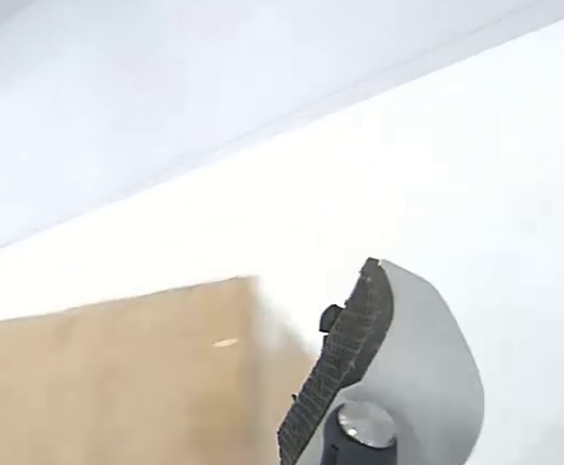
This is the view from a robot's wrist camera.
Operator: Tell me the distance from the viewpoint to point (18, 57). Round it.
Robot: approx. 219 centimeters
Operator: In this picture, how far from the camera is the box at pixel (52, 399)? Round it.
Robot: approx. 24 centimeters
Operator: Tell me how much more distant point (388, 60) is than point (138, 337). Round it.
Robot: approx. 112 centimeters
Operator: 100 centimeters — is point (191, 64) closer than that to the camera?
Robot: no
Operator: What is the distance between the camera and point (179, 254)? Round it.
Robot: approx. 46 centimeters
Operator: Depth check: which is nearer the camera, point (490, 153) or point (400, 15)?
Robot: point (490, 153)
Operator: Point (191, 64) to the box at pixel (52, 399), how far? Round it.
Robot: approx. 154 centimeters
